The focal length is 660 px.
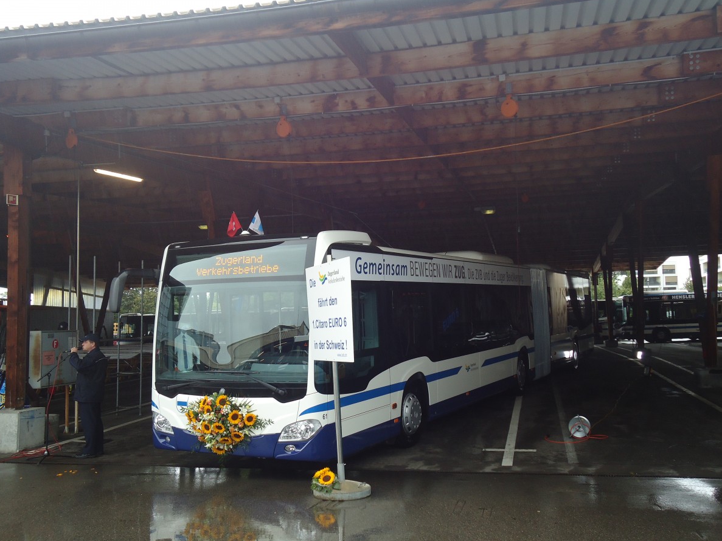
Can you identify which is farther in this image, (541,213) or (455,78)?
(541,213)

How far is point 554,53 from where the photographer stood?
8.46 m

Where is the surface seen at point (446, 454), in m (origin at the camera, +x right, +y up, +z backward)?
(1.10, -2.37, -8.45)

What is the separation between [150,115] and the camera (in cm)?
1152

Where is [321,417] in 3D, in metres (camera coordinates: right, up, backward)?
(-0.41, -1.53, -6.84)

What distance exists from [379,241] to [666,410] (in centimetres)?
1706

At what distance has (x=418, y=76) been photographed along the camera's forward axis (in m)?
10.4

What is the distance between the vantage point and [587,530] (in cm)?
535

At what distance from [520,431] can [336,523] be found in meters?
4.81

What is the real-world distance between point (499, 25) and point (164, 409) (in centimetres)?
631

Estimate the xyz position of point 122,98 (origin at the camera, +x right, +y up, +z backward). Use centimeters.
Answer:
(-363, 262, -997)

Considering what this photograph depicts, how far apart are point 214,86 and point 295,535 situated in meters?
6.66

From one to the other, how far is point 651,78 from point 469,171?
7.43 meters

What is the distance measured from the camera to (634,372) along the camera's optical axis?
18.2 metres

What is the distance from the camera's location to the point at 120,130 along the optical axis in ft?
40.0

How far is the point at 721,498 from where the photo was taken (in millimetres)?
6161

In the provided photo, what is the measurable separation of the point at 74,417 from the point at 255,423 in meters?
6.20

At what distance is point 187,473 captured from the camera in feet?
25.7

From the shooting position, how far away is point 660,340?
38.1 m

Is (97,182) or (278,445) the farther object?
(97,182)

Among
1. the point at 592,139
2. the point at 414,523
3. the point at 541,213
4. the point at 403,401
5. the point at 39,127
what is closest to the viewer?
the point at 414,523

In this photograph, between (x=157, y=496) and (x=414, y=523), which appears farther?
(x=157, y=496)

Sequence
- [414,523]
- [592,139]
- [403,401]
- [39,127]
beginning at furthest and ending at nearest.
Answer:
[592,139]
[39,127]
[403,401]
[414,523]
